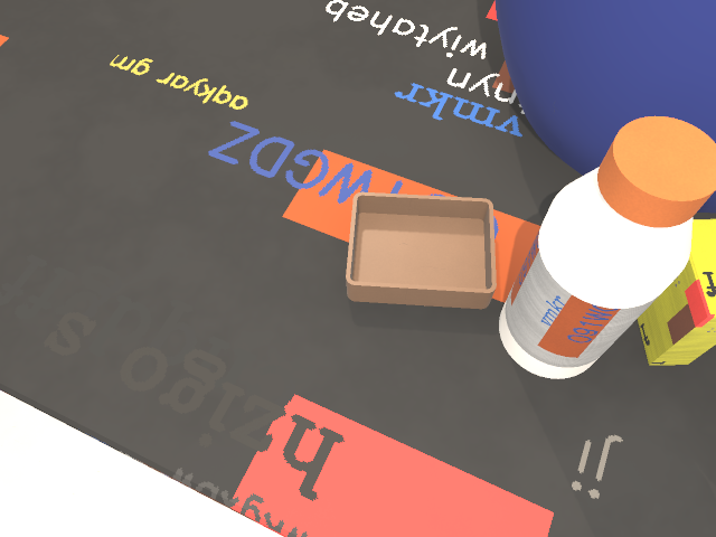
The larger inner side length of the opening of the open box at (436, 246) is 63 mm.
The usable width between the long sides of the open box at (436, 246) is 47 mm.
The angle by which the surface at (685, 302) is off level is 90°.
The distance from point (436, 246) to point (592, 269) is 112 mm.
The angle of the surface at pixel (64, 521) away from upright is 90°.
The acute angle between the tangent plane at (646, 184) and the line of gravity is 89°.
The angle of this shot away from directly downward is 29°.
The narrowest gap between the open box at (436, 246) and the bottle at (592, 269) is 6 mm.
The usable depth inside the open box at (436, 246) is 15 mm.
